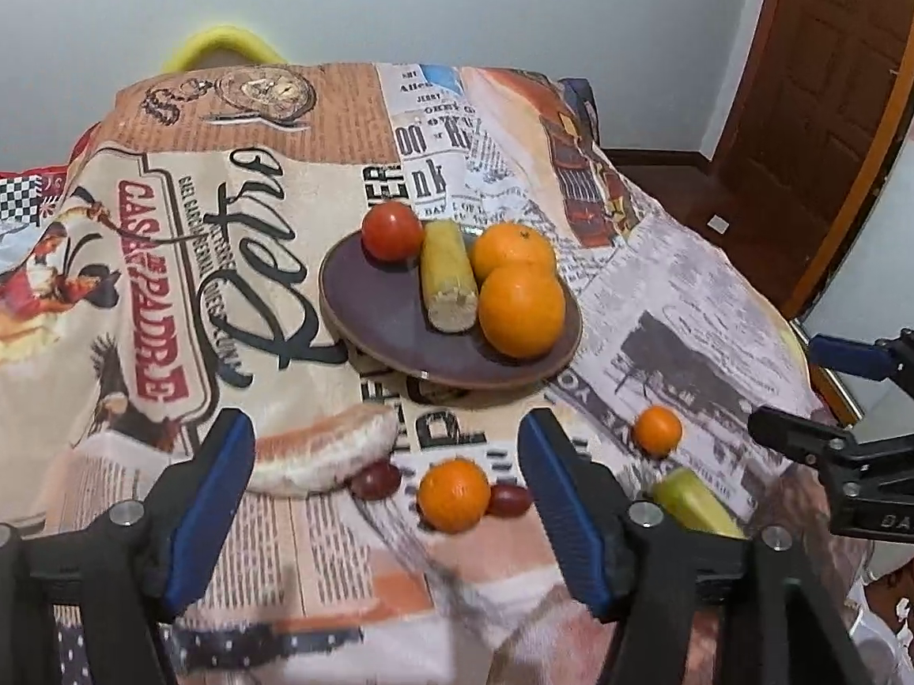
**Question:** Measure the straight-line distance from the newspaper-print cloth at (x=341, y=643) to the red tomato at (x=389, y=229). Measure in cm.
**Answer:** It's about 28.3 centimeters.

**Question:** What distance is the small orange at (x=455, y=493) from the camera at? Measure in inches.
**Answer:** I'd estimate 8.8 inches.

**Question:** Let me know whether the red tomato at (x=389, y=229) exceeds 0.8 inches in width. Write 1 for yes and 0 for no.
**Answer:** 1

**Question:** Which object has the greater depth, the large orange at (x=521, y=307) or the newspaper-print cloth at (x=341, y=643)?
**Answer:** The large orange.

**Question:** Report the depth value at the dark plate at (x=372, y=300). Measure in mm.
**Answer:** Looks like 351 millimeters.

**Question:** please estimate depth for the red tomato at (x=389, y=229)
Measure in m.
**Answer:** Roughly 0.369 meters.

